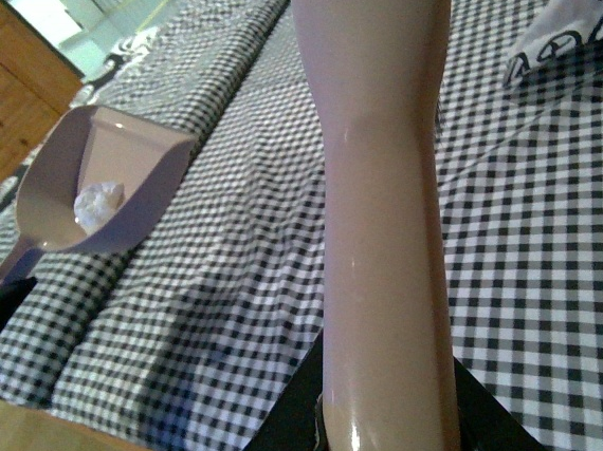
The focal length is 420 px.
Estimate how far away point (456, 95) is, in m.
0.605
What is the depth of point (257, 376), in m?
0.479
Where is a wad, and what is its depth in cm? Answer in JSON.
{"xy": [98, 204], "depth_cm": 45.6}
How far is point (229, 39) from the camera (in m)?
1.037
